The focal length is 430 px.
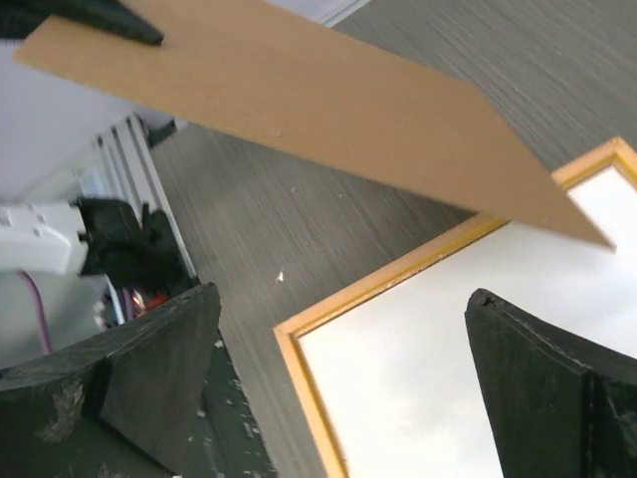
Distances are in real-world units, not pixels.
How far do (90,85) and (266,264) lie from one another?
1.230 ft

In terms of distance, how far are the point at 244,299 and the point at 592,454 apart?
0.499 meters

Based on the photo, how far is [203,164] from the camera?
65.4cm

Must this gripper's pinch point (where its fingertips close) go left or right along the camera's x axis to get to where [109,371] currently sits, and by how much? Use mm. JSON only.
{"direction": "left", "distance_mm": 48}

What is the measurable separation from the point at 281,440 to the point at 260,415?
3.7 centimetres

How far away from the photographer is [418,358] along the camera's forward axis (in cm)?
44.4

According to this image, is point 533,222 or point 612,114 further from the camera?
point 612,114

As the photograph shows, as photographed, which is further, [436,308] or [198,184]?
[198,184]

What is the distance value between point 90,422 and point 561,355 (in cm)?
9.0

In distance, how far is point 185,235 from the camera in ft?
2.024

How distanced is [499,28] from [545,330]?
1.929ft

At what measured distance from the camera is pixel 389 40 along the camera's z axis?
0.622 m

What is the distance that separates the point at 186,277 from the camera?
0.583 metres

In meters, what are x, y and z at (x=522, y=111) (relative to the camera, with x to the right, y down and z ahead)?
(0.249, -0.156, 0.509)

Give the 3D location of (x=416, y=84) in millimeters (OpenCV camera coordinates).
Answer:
(96, -151, 416)

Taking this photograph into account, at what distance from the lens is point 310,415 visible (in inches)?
17.71

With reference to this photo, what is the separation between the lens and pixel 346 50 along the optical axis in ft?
1.293

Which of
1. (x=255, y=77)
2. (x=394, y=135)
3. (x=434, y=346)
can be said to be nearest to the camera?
(x=255, y=77)

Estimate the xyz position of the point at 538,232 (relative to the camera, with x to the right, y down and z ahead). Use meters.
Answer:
(0.239, -0.007, 0.449)

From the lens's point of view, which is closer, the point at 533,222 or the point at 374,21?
the point at 533,222

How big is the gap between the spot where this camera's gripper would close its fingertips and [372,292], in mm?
341

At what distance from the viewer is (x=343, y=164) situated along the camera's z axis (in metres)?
0.243

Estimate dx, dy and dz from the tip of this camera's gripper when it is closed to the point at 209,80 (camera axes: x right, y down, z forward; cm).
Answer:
(-6.8, -10.9, 9.8)

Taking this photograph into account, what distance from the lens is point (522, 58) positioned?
0.534 metres

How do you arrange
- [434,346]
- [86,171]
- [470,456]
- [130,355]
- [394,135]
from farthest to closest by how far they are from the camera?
[86,171] → [434,346] → [470,456] → [394,135] → [130,355]

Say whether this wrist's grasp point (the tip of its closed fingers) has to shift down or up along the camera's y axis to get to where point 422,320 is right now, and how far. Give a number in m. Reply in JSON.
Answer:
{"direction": "down", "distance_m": 0.068}

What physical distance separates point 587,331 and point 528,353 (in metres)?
0.379
